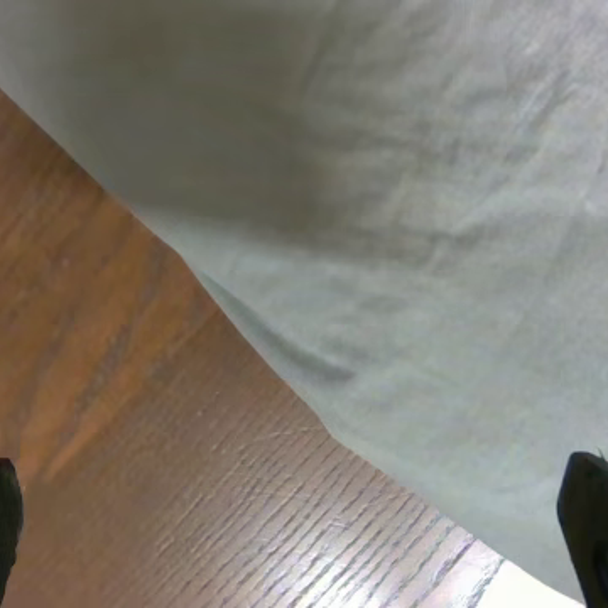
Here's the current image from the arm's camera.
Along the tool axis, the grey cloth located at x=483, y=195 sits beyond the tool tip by 11 centimeters.
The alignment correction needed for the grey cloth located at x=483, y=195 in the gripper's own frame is 7 centimeters right and 3 centimeters up.
